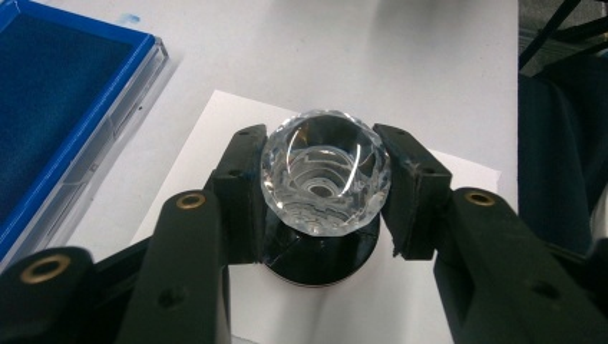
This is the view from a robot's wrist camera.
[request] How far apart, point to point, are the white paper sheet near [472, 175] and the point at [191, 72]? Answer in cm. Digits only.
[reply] 15.5
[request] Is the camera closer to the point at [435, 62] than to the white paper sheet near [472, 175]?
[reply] No
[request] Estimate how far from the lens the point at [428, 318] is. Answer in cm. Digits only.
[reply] 12.5
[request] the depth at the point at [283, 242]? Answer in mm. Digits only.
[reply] 105
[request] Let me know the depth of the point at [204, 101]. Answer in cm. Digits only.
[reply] 16.2
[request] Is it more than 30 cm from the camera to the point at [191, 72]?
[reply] No
